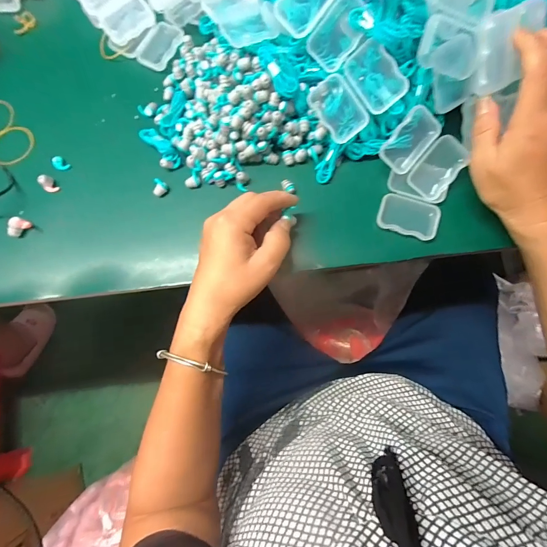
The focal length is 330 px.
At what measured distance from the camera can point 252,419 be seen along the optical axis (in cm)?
42.8

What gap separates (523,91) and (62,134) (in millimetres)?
437

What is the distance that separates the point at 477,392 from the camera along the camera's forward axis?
1.343 ft

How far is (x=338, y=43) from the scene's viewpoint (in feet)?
1.019

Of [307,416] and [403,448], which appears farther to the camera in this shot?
[307,416]

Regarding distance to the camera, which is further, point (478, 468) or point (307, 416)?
point (307, 416)

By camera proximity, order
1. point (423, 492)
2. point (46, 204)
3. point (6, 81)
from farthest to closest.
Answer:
point (6, 81), point (46, 204), point (423, 492)

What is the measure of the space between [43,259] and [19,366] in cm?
82.0

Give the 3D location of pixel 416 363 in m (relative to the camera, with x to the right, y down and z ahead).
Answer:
(0.196, 0.124, 0.448)

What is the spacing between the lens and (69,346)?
1.009 meters

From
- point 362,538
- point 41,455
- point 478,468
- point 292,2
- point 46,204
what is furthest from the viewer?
point 41,455

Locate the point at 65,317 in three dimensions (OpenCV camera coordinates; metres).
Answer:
(-0.643, 0.137, 1.012)

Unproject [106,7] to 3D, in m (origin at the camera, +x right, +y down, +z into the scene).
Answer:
(-0.183, -0.292, 0.359)

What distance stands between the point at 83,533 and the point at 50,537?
0.173 feet

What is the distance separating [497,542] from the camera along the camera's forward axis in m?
0.203

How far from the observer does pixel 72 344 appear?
101.0 cm

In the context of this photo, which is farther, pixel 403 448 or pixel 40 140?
pixel 40 140

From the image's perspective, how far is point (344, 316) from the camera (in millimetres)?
555

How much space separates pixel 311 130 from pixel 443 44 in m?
0.128

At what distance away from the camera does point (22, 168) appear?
34.9 cm

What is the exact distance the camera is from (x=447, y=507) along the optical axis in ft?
0.725

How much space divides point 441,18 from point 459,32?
1.01 inches

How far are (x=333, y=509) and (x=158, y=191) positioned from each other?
1.039ft
